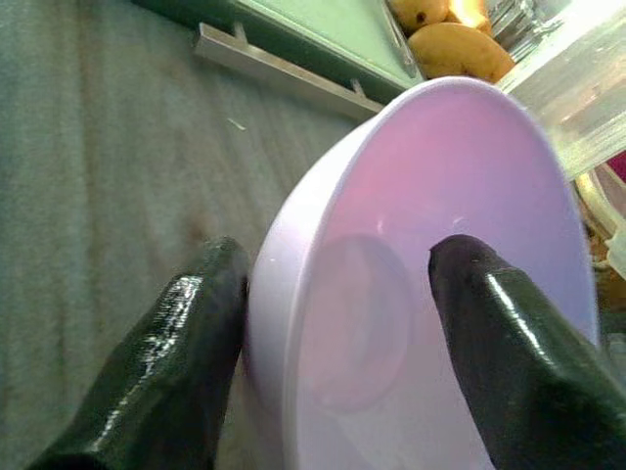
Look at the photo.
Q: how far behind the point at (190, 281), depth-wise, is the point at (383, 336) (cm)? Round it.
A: 8 cm.
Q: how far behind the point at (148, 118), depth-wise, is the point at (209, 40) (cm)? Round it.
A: 3 cm.
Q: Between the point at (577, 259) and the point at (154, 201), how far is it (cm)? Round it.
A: 17 cm or so.
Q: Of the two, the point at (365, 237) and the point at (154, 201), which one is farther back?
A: The point at (365, 237) is deeper.
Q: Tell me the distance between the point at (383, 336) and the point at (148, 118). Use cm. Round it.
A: Estimated: 13 cm.
